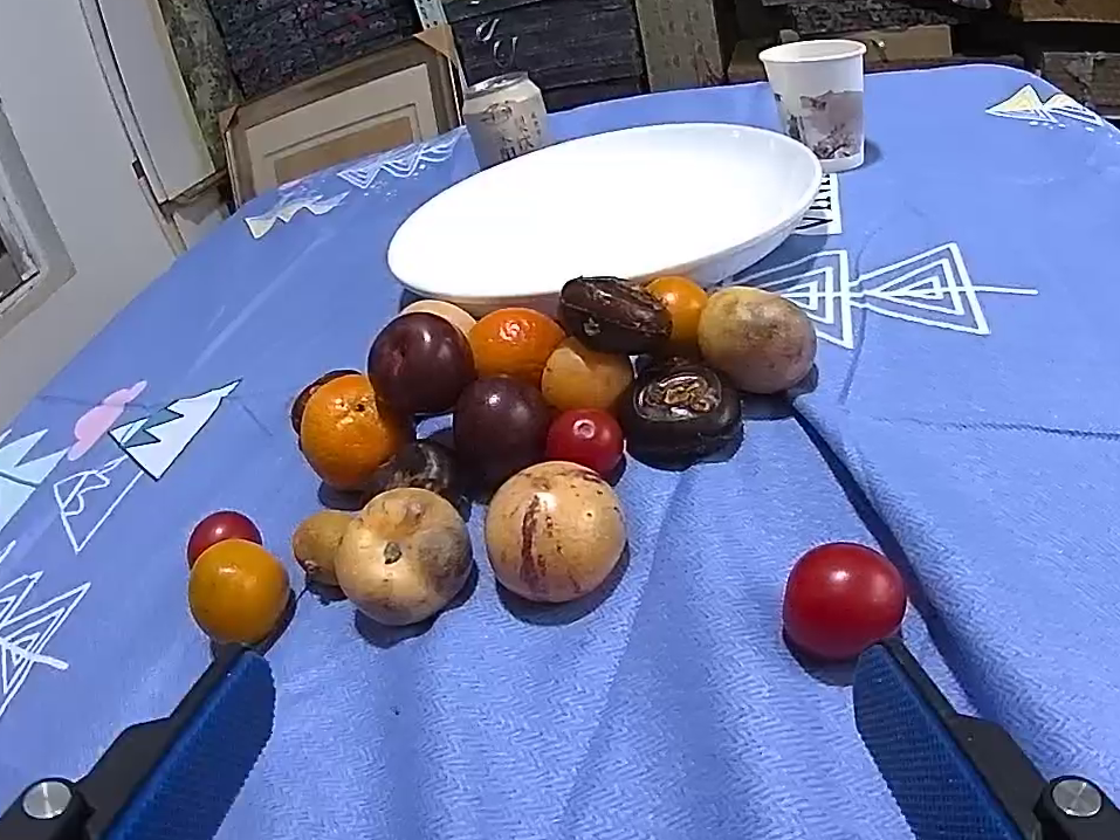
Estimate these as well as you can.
To grasp the tan fruit near 552,524, the gripper must open about 0.042 m.
Between the can near 507,123 and the orange near 351,434, the one more in the foreground is the orange.
